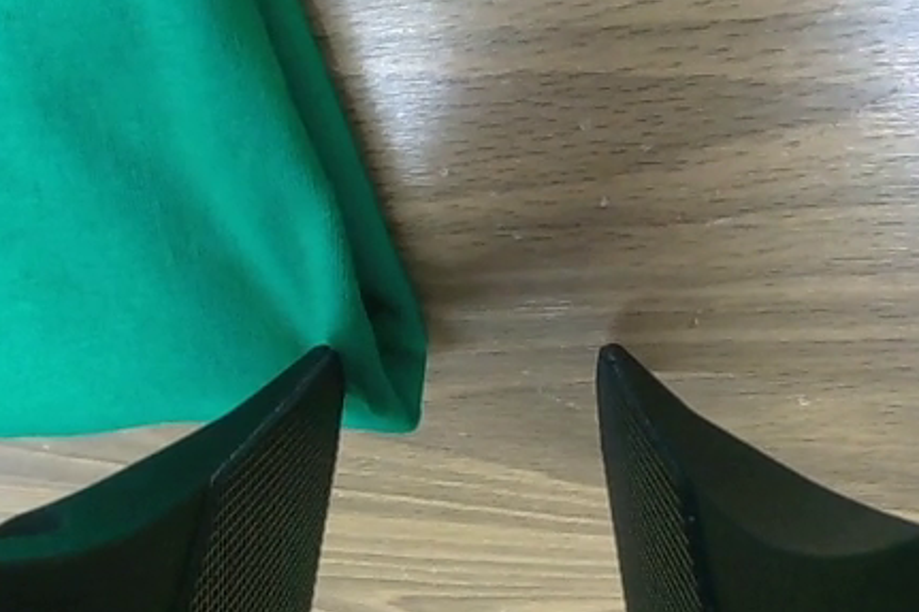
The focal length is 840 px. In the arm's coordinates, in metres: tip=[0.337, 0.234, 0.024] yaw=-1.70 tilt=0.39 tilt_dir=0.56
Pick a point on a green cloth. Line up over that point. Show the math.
Green cloth: at (92, 195)
Where the gripper would land: (479, 330)
Error right in the image ≈ -0.061 m
Error up in the image ≈ 0.031 m
Image right, in the arm's axes = (cos(yaw), sin(yaw)) = (cos(-1.70), sin(-1.70)) = (-0.129, -0.992)
Image up, in the arm's axes = (-sin(yaw), cos(yaw)) = (0.992, -0.129)
Move = error right × image right + error up × image up = -0.061 × (-0.129, -0.992) + 0.031 × (0.992, -0.129) = (0.039, 0.057) m
New position = tip + move = (0.337, 0.234) + (0.039, 0.057) = (0.376, 0.291) m
Length of the move = √(0.039² + 0.057²) = 0.069 m
Lined up to begin with (within 0.02 m)? 0.069 ≥ 0.02, so no
